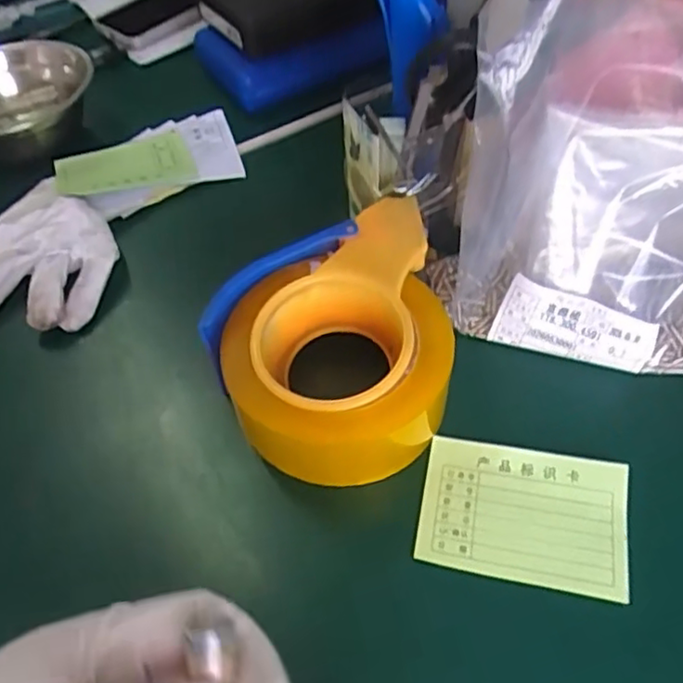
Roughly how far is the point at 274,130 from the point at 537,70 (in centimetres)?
25.1

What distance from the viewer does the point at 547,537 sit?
0.31m

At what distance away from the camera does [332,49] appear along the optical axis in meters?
0.53

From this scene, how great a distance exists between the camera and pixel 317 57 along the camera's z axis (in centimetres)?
52.0

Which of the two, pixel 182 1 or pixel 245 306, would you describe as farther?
pixel 182 1

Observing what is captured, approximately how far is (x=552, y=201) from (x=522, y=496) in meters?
0.15

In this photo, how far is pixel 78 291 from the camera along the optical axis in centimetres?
40.2

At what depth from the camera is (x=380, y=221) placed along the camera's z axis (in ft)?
1.20

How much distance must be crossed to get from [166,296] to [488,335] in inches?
8.65

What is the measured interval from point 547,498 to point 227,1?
0.45 m

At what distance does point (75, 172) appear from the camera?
465 mm

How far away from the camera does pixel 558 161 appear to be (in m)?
0.32

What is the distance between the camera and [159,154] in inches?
18.97

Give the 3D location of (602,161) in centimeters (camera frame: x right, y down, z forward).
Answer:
(12.8, -8.8, 32.3)

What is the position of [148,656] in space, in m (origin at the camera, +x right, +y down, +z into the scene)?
(-0.051, 0.083, 0.175)

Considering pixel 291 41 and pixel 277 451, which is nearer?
pixel 277 451

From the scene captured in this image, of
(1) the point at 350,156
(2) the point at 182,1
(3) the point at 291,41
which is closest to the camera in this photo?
(1) the point at 350,156

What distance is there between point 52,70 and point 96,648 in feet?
1.48

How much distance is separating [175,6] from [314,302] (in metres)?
0.37

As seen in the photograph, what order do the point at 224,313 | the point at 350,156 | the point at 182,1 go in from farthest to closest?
the point at 182,1
the point at 350,156
the point at 224,313

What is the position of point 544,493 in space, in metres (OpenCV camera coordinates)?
(0.100, 0.075, 0.325)

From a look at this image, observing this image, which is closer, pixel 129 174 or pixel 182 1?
pixel 129 174

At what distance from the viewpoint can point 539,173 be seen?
33.1 cm
